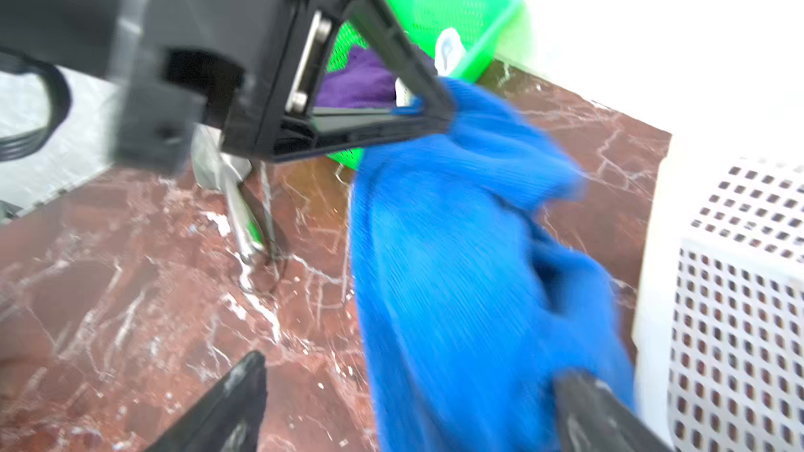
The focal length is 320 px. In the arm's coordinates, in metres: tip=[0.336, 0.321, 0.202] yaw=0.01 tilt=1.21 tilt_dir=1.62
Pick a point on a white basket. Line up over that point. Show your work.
White basket: pixel (755, 327)
Going straight down, the gripper lands at: (427, 445)
Error right in the image ~ 0.266 m
Error up in the image ~ 0.064 m
Image right, in the arm's axes = (cos(yaw), sin(yaw)) = (cos(0.01), sin(0.01)) = (1.000, 0.010)
Image up, in the arm's axes = (-sin(yaw), cos(yaw)) = (-0.010, 1.000)
Move = error right * image right + error up * image up = 0.266 * (1.000, 0.010) + 0.064 * (-0.010, 1.000) = (0.265, 0.067) m
New position = tip + move = (0.336, 0.321) + (0.265, 0.067) = (0.601, 0.388) m
Length of the move = sqrt(0.265**2 + 0.067**2) = 0.273 m
Lined up before the move (within 0.02 m)? 0.273 >= 0.02, so no
